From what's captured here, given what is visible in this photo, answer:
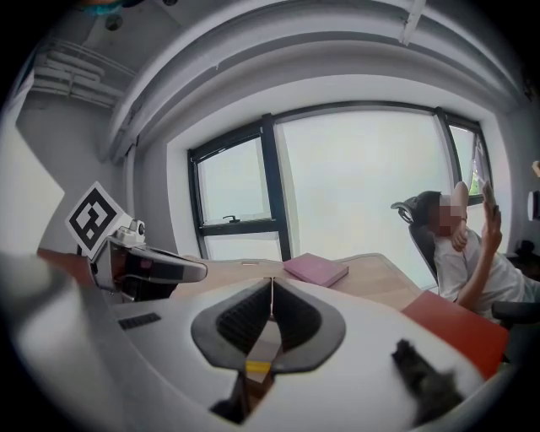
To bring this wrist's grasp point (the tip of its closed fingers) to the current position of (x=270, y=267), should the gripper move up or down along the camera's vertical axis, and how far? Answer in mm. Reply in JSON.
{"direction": "down", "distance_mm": 208}

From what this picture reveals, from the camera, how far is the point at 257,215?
1116mm

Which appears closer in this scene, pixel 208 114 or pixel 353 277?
pixel 353 277

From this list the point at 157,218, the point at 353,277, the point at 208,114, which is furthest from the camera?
the point at 157,218

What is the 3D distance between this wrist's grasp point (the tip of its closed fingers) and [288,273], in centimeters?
46.7

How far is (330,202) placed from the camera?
0.93 m

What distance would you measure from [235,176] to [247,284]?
1.16 m

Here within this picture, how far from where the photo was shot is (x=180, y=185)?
1.10 meters

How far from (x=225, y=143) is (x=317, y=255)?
1295 mm

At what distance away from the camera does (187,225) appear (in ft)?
3.73

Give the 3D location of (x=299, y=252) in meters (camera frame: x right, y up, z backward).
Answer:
(0.228, -0.315, -1.042)

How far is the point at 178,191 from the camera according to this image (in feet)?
3.50

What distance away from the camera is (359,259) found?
0.52 meters

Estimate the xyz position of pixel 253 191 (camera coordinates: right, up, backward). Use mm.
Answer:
(-165, 216, -1099)

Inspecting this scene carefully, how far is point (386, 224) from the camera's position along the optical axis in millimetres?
801

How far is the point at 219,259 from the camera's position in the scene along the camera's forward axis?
4.208ft

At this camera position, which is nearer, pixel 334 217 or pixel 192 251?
pixel 334 217

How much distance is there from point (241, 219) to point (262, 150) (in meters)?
0.63

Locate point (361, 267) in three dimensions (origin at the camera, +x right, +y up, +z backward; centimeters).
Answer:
(37.5, -21.6, -44.9)

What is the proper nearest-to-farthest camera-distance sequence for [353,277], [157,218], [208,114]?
[353,277], [208,114], [157,218]

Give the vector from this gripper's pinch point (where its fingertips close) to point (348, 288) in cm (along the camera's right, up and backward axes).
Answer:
(25.8, -18.8, -24.0)

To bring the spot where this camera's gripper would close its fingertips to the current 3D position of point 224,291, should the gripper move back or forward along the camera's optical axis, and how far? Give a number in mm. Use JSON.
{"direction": "back", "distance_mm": 31}

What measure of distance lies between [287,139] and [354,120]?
1.945ft

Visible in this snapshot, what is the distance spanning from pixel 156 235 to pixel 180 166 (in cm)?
78.4

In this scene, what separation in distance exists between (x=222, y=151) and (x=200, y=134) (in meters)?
0.27

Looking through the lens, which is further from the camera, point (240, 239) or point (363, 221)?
point (240, 239)

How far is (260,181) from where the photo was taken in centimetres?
107.0
